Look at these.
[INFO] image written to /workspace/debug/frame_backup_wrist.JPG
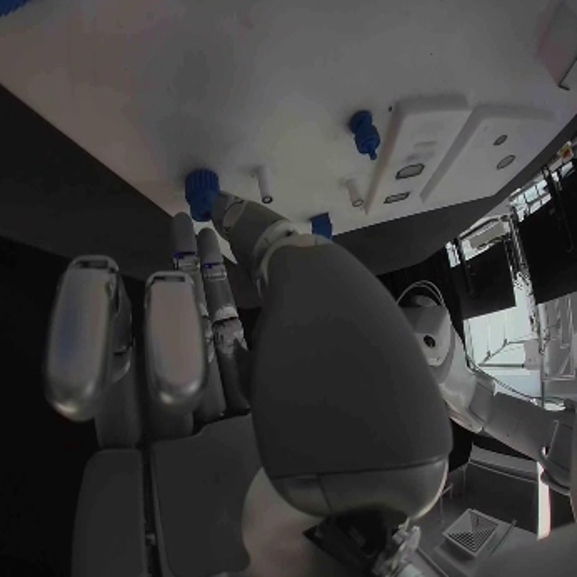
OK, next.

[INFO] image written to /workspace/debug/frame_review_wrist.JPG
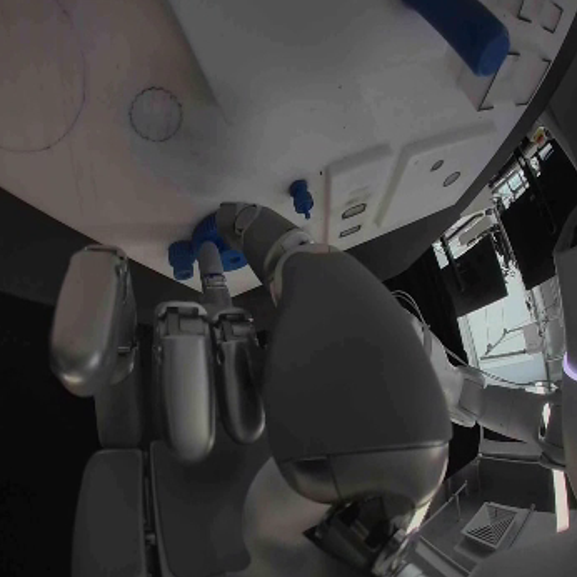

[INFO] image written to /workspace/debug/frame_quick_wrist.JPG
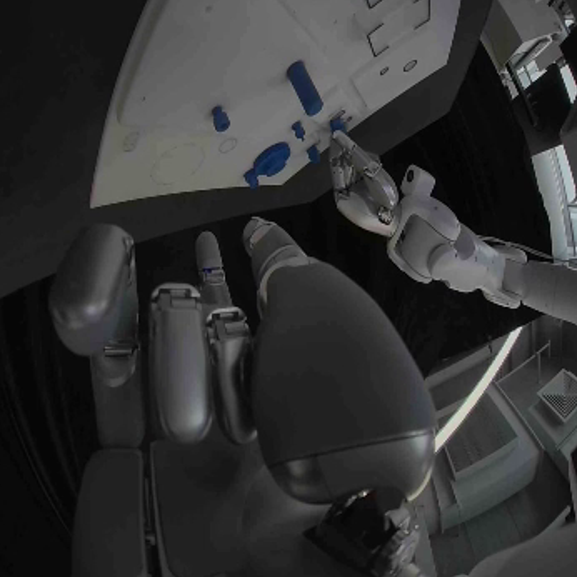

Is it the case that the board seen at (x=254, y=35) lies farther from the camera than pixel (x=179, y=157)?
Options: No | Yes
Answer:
No
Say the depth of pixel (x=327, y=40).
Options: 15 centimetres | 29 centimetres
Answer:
15 centimetres
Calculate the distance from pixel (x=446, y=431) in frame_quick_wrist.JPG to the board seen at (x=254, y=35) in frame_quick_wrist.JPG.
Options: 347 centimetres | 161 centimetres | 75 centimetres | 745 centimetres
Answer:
161 centimetres
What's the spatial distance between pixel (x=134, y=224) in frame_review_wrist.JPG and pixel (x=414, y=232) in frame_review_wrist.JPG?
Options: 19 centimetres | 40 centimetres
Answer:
40 centimetres
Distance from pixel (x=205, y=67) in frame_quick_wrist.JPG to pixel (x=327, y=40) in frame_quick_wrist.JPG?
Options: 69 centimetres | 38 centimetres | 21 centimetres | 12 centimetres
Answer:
12 centimetres
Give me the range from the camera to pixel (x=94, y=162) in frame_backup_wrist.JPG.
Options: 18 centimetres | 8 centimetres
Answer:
8 centimetres
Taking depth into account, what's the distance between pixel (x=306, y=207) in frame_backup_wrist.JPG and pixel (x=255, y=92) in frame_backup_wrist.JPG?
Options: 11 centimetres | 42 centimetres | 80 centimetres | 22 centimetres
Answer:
11 centimetres
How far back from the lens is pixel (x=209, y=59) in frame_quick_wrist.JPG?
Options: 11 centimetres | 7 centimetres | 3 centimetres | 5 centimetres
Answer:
11 centimetres
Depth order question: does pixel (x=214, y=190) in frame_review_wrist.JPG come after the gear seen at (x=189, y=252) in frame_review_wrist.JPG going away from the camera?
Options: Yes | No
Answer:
No
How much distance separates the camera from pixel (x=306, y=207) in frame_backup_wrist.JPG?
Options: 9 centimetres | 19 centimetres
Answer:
19 centimetres
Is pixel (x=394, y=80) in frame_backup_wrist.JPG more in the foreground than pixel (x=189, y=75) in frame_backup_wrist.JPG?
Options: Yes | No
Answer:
No
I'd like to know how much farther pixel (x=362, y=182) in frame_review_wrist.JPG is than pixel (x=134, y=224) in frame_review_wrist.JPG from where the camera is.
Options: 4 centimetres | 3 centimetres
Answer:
4 centimetres
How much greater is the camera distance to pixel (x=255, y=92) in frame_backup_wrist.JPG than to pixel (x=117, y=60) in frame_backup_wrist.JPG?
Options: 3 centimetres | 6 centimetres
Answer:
3 centimetres
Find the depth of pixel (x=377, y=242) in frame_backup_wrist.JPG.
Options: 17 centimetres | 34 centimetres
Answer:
34 centimetres
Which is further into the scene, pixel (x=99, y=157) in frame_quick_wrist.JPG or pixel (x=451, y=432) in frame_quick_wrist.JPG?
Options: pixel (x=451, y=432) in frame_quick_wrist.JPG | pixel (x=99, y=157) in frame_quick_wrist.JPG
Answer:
pixel (x=451, y=432) in frame_quick_wrist.JPG
